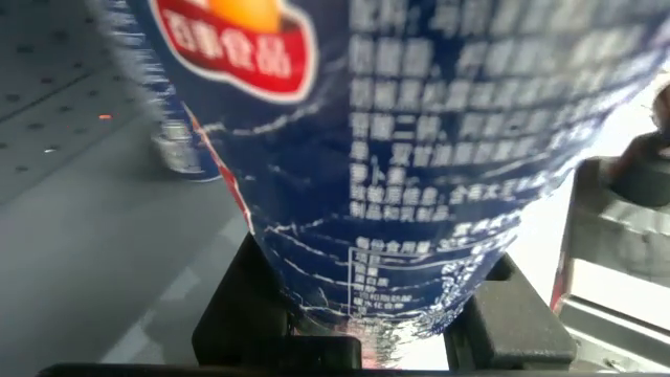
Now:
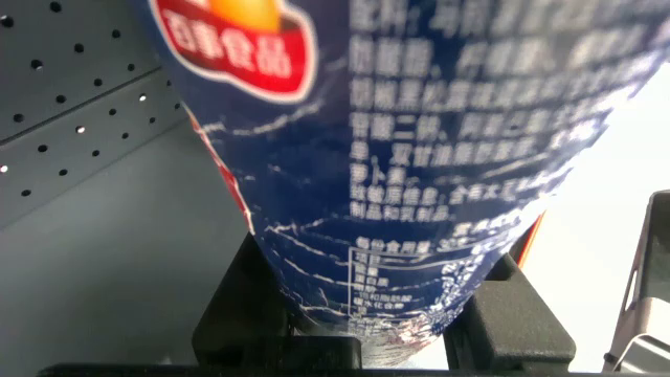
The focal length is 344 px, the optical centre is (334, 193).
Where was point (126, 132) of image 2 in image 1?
[24, 164]
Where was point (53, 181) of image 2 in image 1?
out of view
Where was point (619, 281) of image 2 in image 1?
[551, 247]
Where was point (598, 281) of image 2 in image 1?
[533, 249]
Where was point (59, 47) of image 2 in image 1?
out of view
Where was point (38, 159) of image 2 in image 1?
out of view
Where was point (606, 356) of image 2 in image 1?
hidden
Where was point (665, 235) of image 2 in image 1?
[586, 198]
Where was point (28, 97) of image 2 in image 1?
out of view
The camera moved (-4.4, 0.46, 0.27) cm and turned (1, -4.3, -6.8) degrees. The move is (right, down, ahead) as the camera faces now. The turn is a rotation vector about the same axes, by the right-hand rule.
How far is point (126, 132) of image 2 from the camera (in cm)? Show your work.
Match in image 1: (24, 164)
Lens distortion: small
With the camera's turn undone = (24, 164) rotated by (-1, 4.3, 6.8) degrees = (73, 139)
Shift in x = 73 - 126 = -53 px
Pixels from centre = 73 - 334 = -261 px
Depth = (focal length · move right - pixels from centre · move ahead) / shift = (344 · (-4.4) - (-261) · 0.27) / (-53) = (-1513.6 - (-70.47)) / (-53) = -1443.13 / (-53) = 27.2 cm
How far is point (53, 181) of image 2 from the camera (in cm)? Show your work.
Match in image 1: out of view, so can't triangulate
Depth ≈ 23.8 cm
